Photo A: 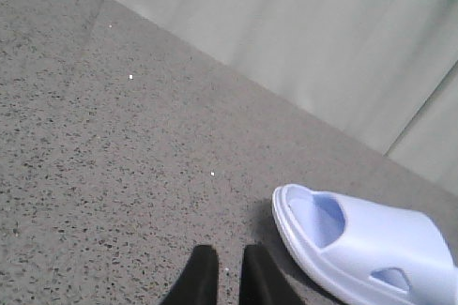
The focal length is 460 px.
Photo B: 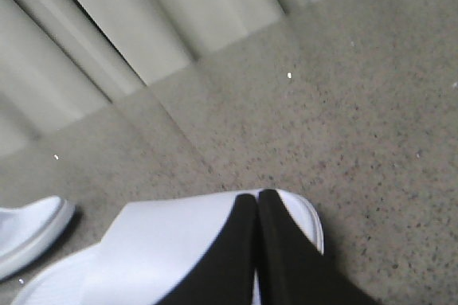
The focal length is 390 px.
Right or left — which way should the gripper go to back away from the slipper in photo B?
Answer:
right
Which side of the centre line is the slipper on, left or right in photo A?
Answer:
right
